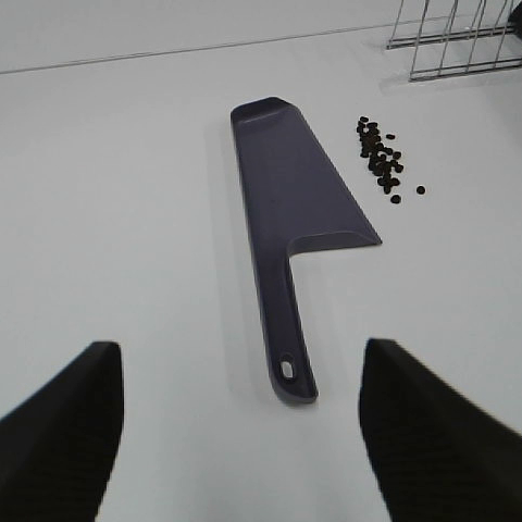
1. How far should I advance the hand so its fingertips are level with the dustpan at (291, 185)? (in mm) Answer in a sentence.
Along where the gripper points, the separation between its tips and the dustpan is 392 millimetres.
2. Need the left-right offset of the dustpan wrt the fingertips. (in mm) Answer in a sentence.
The side offset from the fingertips to the dustpan works out to 55 millimetres right.
